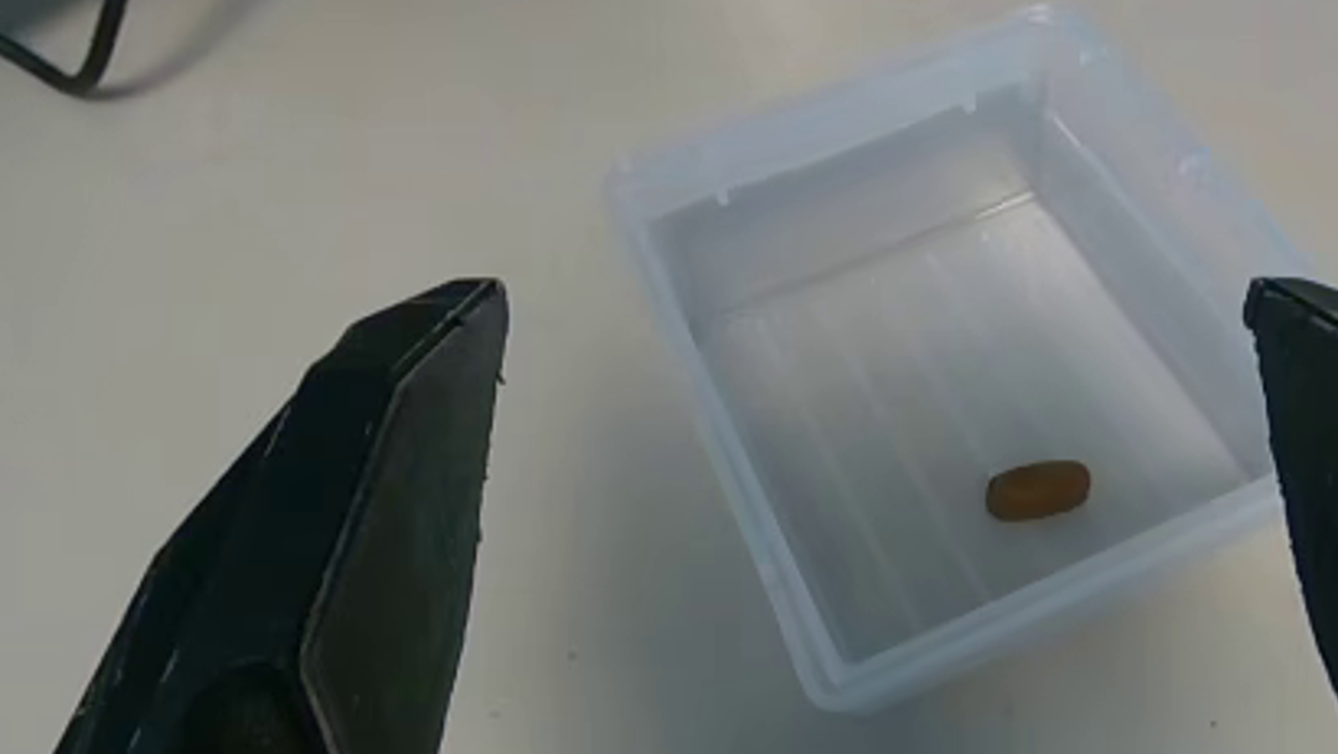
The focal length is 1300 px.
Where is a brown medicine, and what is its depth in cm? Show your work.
Location: (1036, 487)
Opposite edges: (988, 498), (1092, 483)
Span in pixels = √((1092 - 988)² + (498 - 483)²) = 105 px
Real span ≈ 2.0 cm
Depth = focal length · real span / span in pixels = 1300 · 2.0 / 105 = 24.8 cm
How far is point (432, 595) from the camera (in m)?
0.107
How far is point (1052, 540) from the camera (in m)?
0.242
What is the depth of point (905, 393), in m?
0.269
